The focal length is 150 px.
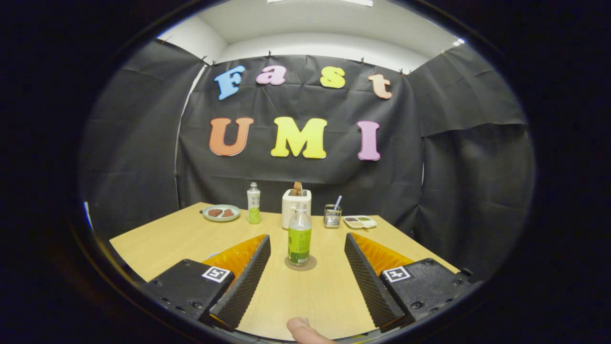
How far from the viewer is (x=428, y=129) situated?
2.604ft

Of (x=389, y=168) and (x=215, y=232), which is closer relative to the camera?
(x=215, y=232)

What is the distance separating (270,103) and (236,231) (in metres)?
0.908

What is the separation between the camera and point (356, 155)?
94.7 centimetres

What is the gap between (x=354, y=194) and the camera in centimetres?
96.3

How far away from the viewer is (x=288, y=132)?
94.2 centimetres

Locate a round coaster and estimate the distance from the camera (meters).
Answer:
[309,264], 0.394 meters

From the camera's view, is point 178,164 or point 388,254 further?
point 178,164

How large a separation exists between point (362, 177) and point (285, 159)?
50.5 centimetres

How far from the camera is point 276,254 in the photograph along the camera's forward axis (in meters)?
0.436

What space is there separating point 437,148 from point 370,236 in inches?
31.17

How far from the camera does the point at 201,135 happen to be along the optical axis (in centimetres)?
86.1

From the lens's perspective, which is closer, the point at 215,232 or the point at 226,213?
the point at 215,232

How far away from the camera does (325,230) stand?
2.200 feet

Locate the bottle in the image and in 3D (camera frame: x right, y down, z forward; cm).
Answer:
(300, 236), at (-2.5, 18.1, 37.0)

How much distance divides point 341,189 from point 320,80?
3.015 feet

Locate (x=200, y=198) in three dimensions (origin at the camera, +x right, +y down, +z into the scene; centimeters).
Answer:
(-77.7, 19.1, 88.1)

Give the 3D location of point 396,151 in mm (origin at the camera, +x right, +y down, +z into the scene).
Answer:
(602, -187, 938)

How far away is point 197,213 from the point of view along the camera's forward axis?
25.62 inches

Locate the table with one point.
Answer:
(162, 243)
